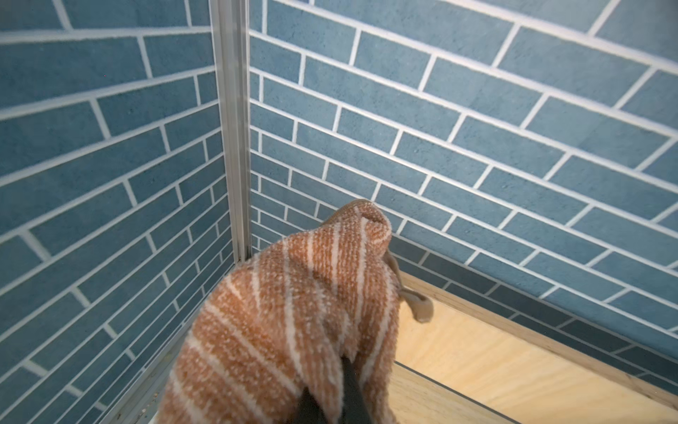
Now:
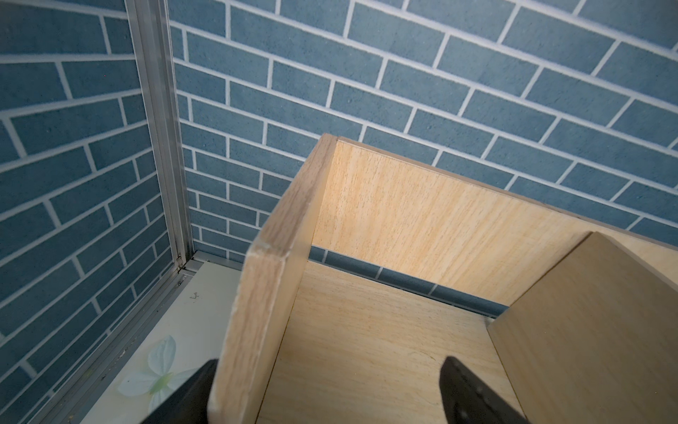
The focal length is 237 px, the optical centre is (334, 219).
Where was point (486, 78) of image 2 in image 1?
[590, 145]
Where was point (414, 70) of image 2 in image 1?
[496, 128]
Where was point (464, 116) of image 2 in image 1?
[552, 180]
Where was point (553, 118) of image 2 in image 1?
[677, 197]
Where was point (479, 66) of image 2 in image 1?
[583, 131]
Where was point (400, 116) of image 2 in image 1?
[471, 171]
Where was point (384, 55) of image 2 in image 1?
[463, 110]
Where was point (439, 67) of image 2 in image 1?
[528, 128]
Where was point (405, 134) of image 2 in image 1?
[475, 189]
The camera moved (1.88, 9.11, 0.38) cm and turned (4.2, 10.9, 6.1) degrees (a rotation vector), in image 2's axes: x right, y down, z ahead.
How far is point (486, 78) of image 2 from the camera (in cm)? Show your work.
Same point in image 1: (590, 145)
Lens distortion: small, but non-square pixels can throw off triangulation
Depth: about 31.3 cm
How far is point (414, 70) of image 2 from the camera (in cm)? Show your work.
Same point in image 1: (496, 128)
Lens distortion: small, but non-square pixels can throw off triangulation
Depth: about 32.0 cm
